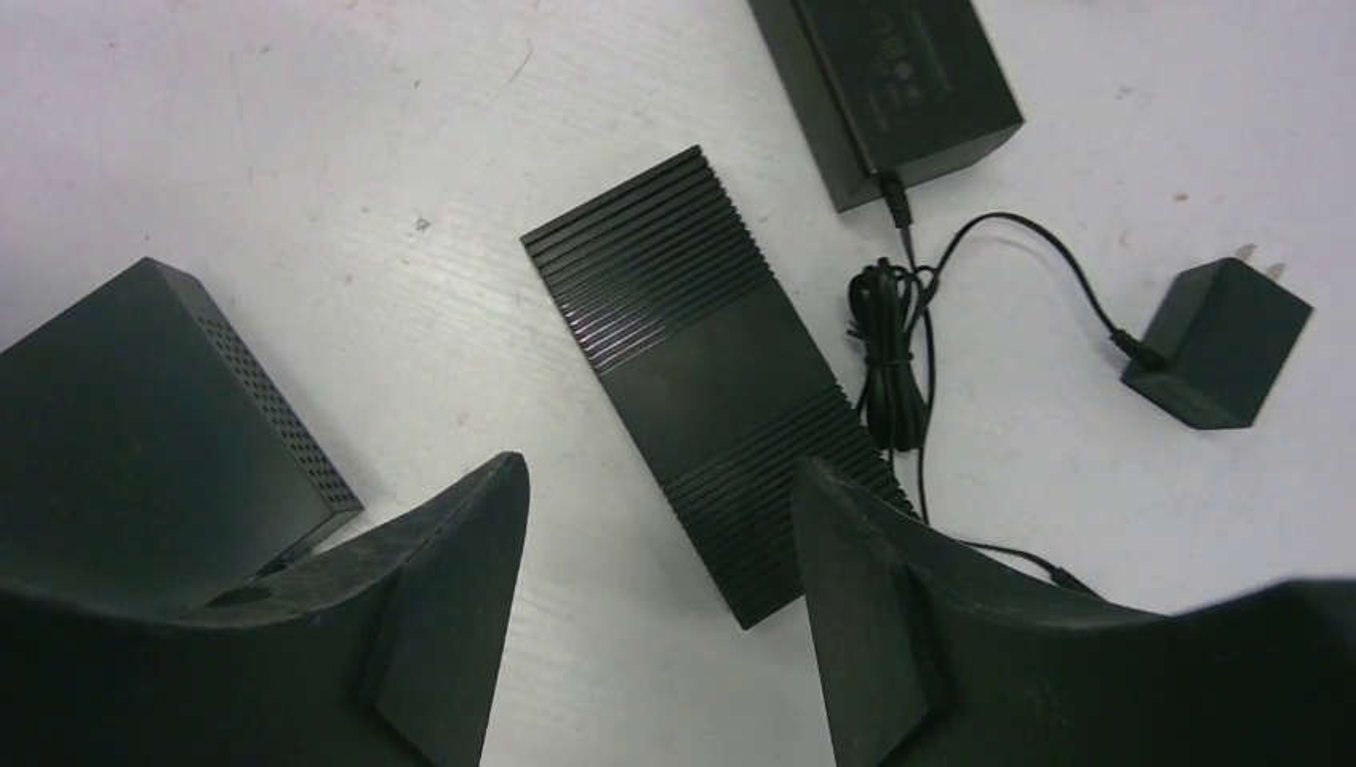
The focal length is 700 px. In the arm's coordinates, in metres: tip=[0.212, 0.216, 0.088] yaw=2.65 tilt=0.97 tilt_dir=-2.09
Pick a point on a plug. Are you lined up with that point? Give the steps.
Plug: pixel (1227, 326)
Where the gripper would land if it went straight down: (651, 462)
Offset right in the image ≈ 0.192 m
Offset up in the image ≈ 0.045 m
Image right, in the arm's axes = (cos(yaw), sin(yaw)) = (cos(2.65), sin(2.65)) = (-0.882, 0.472)
Image up, in the arm's axes = (-sin(yaw), cos(yaw)) = (-0.472, -0.882)
Move = offset right × image right + offset up × image up = 0.192 × (-0.882, 0.472) + 0.045 × (-0.472, -0.882) = (-0.191, 0.051) m
Target = tip + move = (0.212, 0.216) + (-0.191, 0.051) = (0.021, 0.267) m
Distance to move = √((-0.191)² + 0.051²) = 0.198 m
Lined up (within 0.02 m)? 0.198 ≥ 0.02, so no
